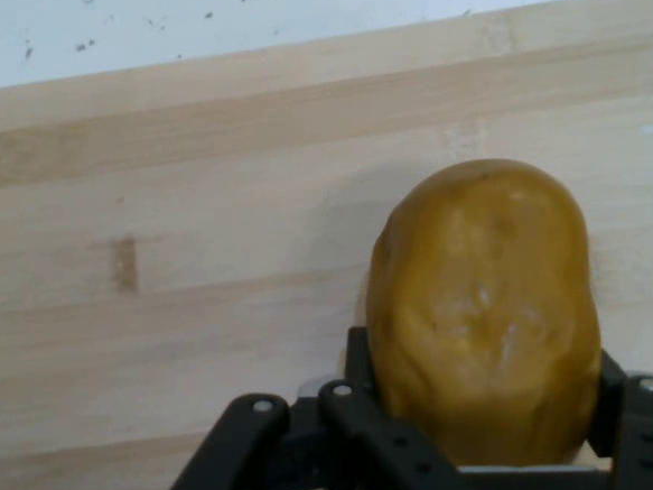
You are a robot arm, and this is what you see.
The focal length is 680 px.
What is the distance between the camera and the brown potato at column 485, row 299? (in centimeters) 14.1 cm
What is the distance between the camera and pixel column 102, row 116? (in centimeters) 26.0 cm
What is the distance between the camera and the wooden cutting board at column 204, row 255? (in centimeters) 23.6 cm
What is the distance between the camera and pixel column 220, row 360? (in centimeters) 22.3 cm
